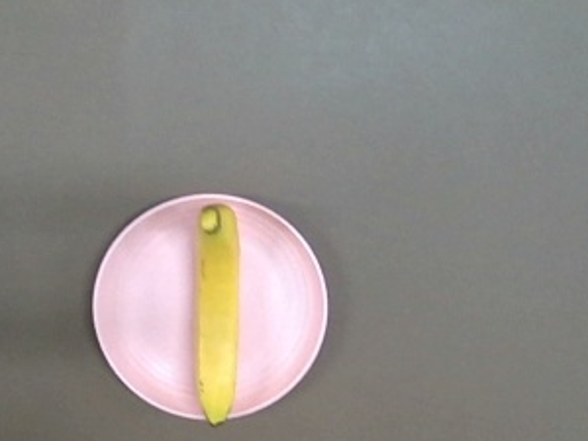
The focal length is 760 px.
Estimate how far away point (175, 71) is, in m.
0.611
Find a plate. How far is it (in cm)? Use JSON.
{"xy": [146, 310], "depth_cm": 65.2}
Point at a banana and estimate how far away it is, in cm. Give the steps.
Pixel: (216, 314)
Edge pixels: (213, 424), (220, 204)
Span in the image = sqrt((220 - 213)^2 + (424 - 204)^2) = 220 px
True span: about 19.1 cm
Depth = focal length * true span / span in the image = 760 * 19.1 / 220 = 66.0 cm
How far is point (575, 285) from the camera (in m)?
0.662
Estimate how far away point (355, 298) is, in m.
0.661
